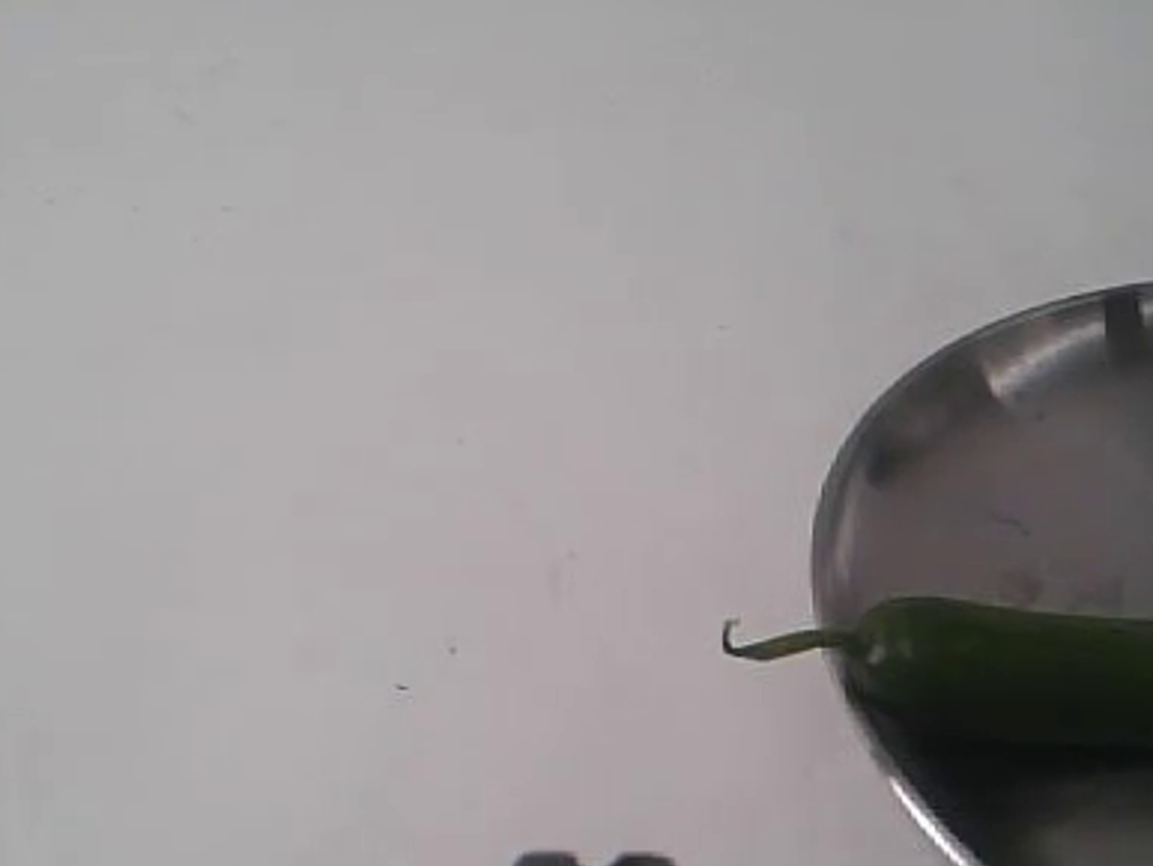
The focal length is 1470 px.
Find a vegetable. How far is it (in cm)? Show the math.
Pixel: (960, 667)
Edges: (1086, 745), (1096, 617)
Apparent size = √((1096 - 1086)² + (745 - 617)²) = 128 px
Real size ≈ 2.6 cm
Depth = focal length · real size / apparent size = 1470 · 2.6 / 128 = 29.9 cm
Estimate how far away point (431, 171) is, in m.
0.51
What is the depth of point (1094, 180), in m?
0.50
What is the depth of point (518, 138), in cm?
53.5
